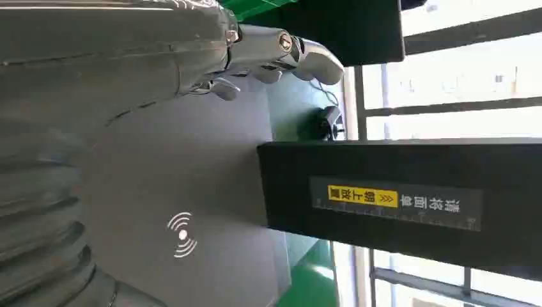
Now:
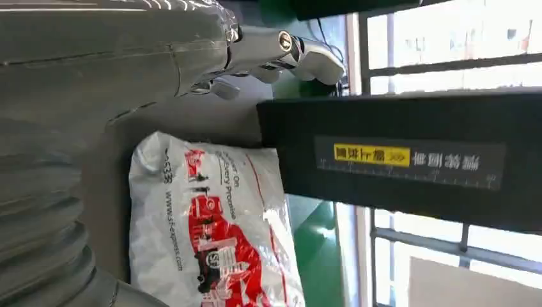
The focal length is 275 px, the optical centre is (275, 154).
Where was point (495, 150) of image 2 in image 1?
[473, 195]
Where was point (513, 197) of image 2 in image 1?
[493, 239]
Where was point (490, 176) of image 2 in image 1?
[470, 218]
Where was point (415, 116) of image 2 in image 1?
[401, 162]
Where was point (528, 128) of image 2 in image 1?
[499, 176]
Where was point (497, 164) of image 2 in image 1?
[476, 207]
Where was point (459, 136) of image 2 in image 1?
[441, 181]
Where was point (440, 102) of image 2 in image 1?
[422, 150]
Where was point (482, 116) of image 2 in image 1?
[460, 164]
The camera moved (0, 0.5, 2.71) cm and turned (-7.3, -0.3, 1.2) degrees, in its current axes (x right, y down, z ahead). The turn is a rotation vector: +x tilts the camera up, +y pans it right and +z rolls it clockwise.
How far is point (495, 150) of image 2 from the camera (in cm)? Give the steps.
Match in image 1: (473, 195)
Lens distortion: small
Without the rotation = (473, 195) rotated by (7.3, 0.3, -1.2) degrees = (474, 156)
Disparity in x = 474 - 495 = -21 px
Pixels from centre = 474 - 275 = 199 px
Depth = (focal length × move right - pixels from centre × move ahead) / disparity = (275 × 0 - 199 × 2.71) / (-21) = (0 - 539.29) / (-21) = -539.29 / (-21) = 25.7 cm
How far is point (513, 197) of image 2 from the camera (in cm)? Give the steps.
Match in image 1: (493, 239)
Lens distortion: small
Without the rotation = (493, 239) rotated by (7.3, 0.3, -1.2) degrees = (490, 198)
Disparity in x = 490 - 513 = -23 px
Pixels from centre = 490 - 275 = 215 px
Depth = (focal length × move right - pixels from centre × move ahead) / disparity = (275 × 0 - 215 × 2.71) / (-23) = (0 - 582.65) / (-23) = -582.65 / (-23) = 25.3 cm
